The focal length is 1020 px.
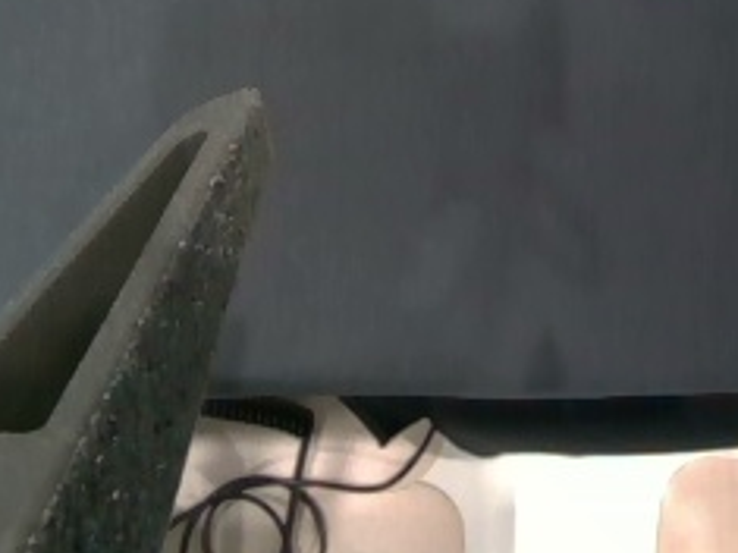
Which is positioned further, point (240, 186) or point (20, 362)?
point (240, 186)

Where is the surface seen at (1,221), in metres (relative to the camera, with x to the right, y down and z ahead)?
(-0.100, -0.016, 0.307)

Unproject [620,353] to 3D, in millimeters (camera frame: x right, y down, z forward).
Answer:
(83, 25, 331)

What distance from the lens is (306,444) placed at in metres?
0.978

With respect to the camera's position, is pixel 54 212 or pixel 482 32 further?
pixel 482 32

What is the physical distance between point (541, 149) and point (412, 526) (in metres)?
0.712

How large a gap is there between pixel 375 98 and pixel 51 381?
24.0 cm

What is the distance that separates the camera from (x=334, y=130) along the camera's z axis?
321 millimetres

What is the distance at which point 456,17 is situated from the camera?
1.077ft

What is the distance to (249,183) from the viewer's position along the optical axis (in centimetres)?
12.0

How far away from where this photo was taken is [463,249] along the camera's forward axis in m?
0.325

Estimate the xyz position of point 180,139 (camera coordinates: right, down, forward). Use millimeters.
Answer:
(-20, -15, 114)

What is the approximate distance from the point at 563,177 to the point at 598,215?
0.056ft

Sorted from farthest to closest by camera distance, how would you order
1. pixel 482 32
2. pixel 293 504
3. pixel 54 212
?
pixel 293 504 → pixel 482 32 → pixel 54 212

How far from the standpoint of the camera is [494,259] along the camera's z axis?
0.326m

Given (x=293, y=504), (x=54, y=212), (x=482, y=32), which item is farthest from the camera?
(x=293, y=504)

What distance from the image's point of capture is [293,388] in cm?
31.8

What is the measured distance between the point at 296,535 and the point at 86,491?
91.9cm

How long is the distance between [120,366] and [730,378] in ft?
0.937

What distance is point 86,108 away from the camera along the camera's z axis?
311 mm

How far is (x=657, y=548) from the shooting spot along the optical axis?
1015 mm

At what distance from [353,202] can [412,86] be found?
1.66 inches

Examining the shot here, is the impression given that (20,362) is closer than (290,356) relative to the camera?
Yes
